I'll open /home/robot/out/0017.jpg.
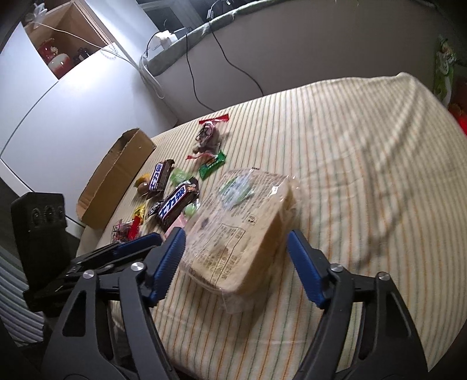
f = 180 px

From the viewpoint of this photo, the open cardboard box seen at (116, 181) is 0.34 m away.
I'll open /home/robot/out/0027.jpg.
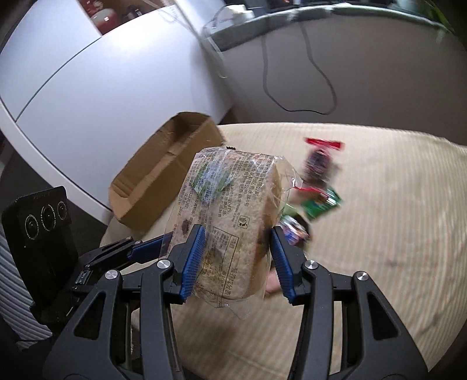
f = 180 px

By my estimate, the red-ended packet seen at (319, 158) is 0.23 m from the camera.
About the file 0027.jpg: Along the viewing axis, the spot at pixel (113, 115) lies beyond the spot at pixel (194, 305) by 0.16 m.
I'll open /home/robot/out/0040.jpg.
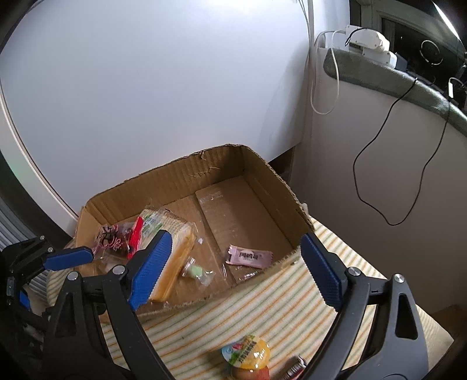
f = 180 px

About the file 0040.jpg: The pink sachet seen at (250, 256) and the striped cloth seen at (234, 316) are 0.07 m apart.
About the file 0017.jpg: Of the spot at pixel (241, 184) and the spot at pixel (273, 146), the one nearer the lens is the spot at pixel (241, 184).
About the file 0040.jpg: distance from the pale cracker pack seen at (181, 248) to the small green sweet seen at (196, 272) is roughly 0.03 m
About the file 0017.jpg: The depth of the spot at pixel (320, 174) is 0.18 m.
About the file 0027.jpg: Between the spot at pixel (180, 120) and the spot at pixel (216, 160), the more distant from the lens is the spot at pixel (180, 120).
